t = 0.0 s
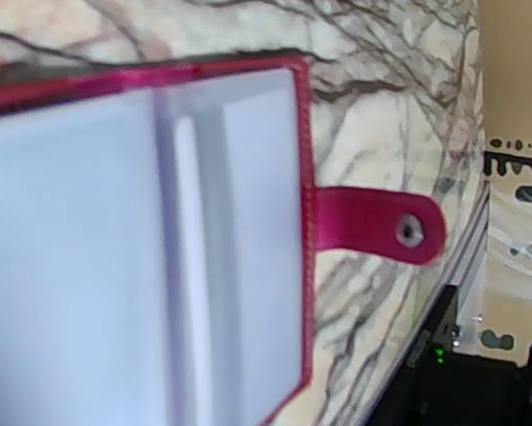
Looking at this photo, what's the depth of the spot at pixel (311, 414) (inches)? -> 9.6 inches
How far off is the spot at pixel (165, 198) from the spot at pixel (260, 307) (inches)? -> 2.1 inches
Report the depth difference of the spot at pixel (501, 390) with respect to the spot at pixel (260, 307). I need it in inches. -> 7.3 inches
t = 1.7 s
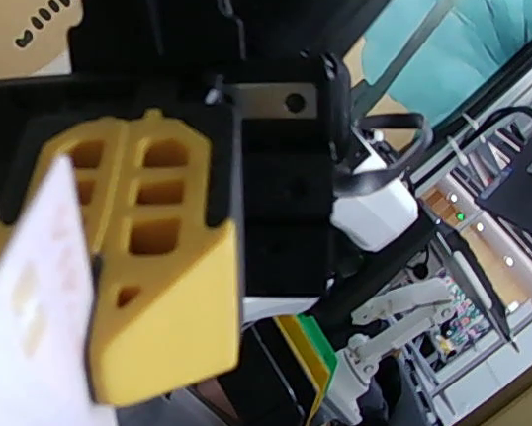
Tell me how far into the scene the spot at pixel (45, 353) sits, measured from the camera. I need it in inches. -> 3.7 inches
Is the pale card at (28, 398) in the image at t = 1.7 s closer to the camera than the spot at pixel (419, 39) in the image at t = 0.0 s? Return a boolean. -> true
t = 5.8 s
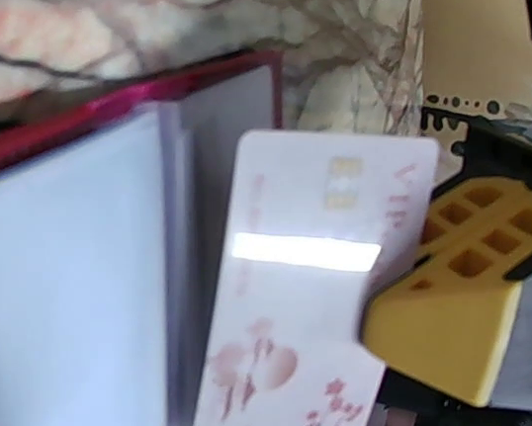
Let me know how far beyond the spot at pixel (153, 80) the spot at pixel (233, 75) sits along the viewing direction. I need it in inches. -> 1.0 inches
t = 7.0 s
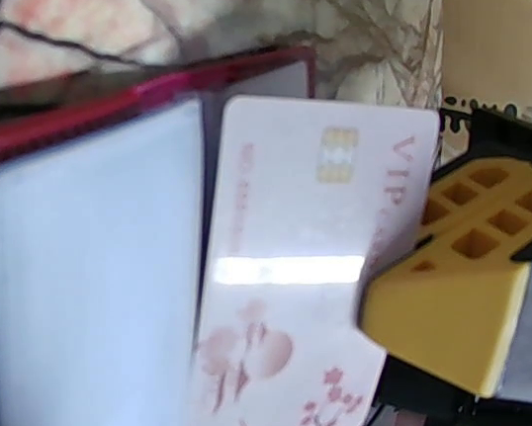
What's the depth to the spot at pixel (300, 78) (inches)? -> 6.8 inches
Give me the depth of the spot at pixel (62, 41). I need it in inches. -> 3.7 inches
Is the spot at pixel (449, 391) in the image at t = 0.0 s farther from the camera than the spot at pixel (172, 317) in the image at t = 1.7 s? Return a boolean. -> true
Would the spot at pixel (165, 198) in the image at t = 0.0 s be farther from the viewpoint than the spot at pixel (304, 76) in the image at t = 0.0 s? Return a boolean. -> false
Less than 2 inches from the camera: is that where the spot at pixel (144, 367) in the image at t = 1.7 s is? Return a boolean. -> false
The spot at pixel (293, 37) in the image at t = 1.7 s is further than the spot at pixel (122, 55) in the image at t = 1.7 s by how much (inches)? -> 2.2 inches
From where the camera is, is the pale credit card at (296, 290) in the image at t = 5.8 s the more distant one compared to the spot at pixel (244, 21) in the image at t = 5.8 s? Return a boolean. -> false
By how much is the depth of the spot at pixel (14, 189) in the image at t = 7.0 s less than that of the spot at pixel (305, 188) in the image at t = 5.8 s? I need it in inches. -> 2.6 inches
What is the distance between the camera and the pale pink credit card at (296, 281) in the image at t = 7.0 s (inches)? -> 5.6 inches
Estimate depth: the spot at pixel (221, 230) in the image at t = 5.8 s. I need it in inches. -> 6.3 inches
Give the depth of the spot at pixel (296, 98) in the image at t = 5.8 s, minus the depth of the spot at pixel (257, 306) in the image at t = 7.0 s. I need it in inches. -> 3.7 inches
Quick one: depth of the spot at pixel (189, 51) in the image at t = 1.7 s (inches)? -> 7.3 inches
